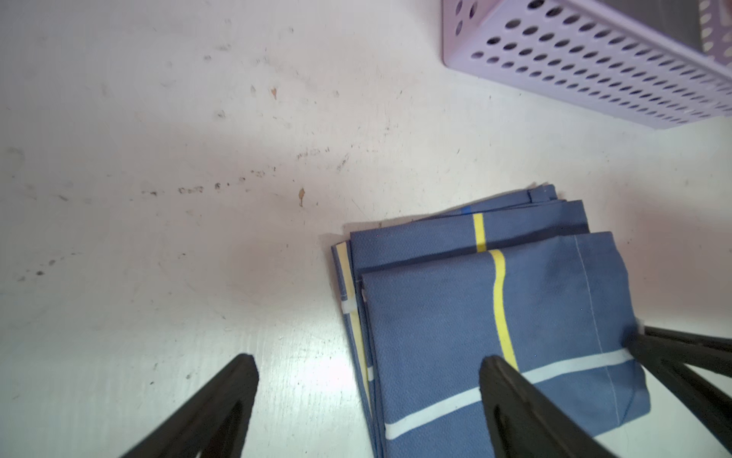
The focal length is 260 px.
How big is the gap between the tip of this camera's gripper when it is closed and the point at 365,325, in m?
0.070

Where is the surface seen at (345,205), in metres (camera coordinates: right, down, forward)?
(-0.014, -0.012, 0.172)

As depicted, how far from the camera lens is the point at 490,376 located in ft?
0.290

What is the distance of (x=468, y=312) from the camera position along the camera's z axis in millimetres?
183

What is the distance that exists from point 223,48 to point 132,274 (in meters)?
0.130

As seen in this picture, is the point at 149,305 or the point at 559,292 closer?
the point at 149,305

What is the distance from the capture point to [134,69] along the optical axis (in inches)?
5.44

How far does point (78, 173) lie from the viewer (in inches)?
5.06

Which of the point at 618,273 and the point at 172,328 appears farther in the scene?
the point at 618,273

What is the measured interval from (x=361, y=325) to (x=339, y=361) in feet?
0.086

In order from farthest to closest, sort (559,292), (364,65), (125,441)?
(559,292)
(364,65)
(125,441)

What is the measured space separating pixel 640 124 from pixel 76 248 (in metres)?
0.493

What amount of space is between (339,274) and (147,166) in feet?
0.393

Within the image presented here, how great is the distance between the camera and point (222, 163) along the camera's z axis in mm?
149

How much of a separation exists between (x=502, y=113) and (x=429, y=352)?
0.629ft

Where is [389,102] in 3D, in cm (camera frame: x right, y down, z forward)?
(1.7, -8.4, 18.6)

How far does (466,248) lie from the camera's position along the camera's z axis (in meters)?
0.192

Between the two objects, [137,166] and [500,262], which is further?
[500,262]

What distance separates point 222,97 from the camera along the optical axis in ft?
0.496

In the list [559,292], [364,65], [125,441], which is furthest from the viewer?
[559,292]

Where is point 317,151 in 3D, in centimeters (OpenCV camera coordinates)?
(-3.2, -4.5, 16.8)

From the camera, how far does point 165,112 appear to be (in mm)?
142

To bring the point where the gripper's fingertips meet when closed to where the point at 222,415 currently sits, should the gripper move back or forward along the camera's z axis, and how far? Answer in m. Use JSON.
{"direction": "back", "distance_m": 0.017}

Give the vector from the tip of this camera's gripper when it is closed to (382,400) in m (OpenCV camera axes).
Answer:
(0.010, 0.054, 0.068)

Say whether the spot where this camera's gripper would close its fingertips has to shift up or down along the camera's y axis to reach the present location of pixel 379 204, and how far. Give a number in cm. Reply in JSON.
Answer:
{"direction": "up", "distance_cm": 6.4}

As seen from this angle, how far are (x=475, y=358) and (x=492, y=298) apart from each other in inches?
1.64

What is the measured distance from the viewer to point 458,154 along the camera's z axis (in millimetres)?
202
